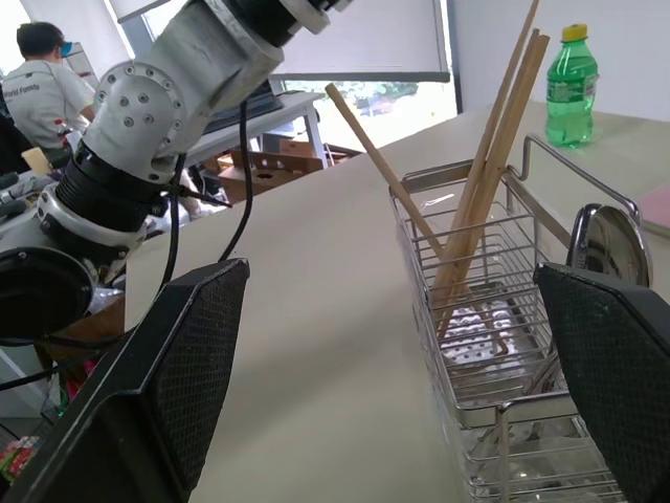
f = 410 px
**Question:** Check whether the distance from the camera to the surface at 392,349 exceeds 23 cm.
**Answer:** yes

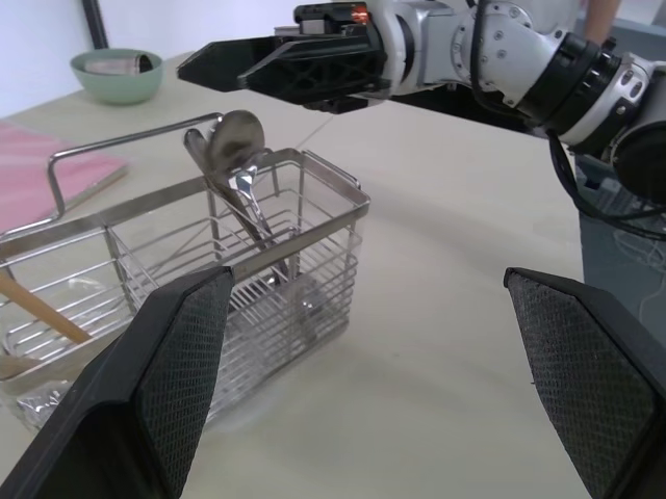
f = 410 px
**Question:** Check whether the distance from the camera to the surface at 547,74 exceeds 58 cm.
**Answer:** no

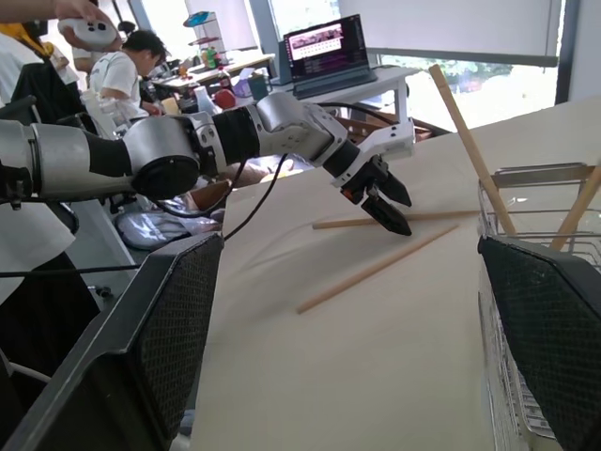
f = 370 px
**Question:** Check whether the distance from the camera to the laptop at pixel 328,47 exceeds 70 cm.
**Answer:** yes

